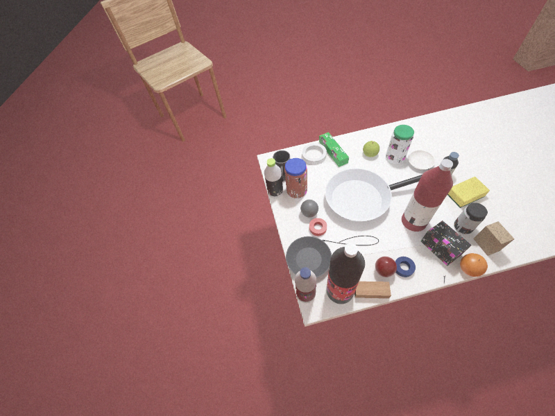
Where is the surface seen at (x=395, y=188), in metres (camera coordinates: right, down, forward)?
(0.437, -0.071, 1.124)

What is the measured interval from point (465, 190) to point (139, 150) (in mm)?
2145

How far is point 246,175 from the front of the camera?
2.078 metres

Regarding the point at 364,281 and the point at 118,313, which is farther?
the point at 118,313

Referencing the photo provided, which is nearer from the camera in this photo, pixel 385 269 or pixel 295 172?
pixel 385 269

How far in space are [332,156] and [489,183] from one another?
0.597m

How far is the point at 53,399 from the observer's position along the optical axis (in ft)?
4.698

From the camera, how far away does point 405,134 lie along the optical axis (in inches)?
44.00

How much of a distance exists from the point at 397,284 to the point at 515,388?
0.892 metres

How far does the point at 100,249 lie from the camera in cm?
185.8

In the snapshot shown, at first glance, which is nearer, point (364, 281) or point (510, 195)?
point (364, 281)

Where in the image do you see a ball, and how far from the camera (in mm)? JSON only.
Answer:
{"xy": [386, 266], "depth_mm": 939}

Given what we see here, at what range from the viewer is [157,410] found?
136.9cm

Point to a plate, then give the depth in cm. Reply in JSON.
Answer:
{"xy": [309, 255], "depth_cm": 104.5}

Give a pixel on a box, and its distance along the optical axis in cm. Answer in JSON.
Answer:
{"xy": [334, 149], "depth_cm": 125.7}

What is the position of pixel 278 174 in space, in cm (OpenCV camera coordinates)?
(0.4, -12.1, 108.9)

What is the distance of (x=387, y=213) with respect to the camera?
111.1 cm

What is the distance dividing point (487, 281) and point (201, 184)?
5.781 feet

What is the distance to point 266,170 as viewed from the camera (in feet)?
3.568

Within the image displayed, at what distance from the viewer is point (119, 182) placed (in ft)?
7.027
